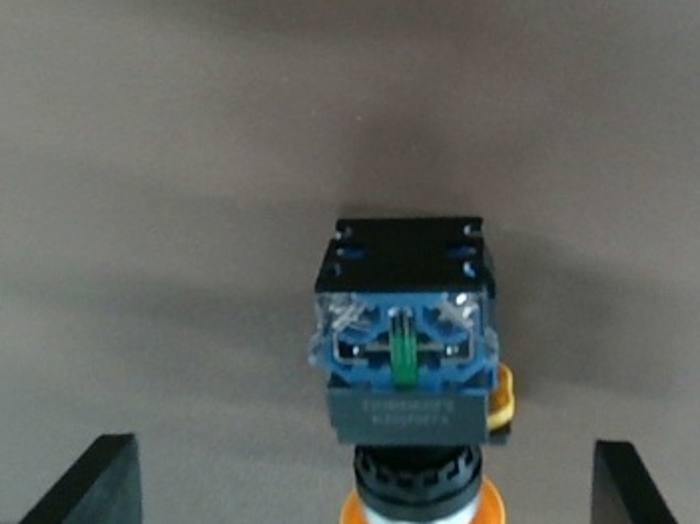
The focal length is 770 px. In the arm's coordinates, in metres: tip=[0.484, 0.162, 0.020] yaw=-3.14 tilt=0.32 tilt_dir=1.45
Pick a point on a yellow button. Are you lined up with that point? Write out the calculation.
Yellow button: pixel (405, 391)
Going straight down, the gripper lands at: (373, 450)
Error right in the picture ≈ 0.008 m
Error up in the picture ≈ 0.021 m
Picture right, in the arm's axes = (cos(yaw), sin(yaw)) = (cos(-3.14), sin(-3.14)) = (-1.000, -0.002)
Picture up, in the arm's axes = (-sin(yaw), cos(yaw)) = (0.002, -1.000)
Move = error right × picture right + error up × picture up = 0.008 × (-1.000, -0.002) + 0.021 × (0.002, -1.000) = (-0.008, -0.021) m
New position = tip + move = (0.484, 0.162) + (-0.008, -0.021) = (0.476, 0.141) m
Length of the move = √((-0.008)² + (-0.021)²) = 0.022 m
Lined up (within 0.02 m)? 0.022 ≥ 0.02, so no
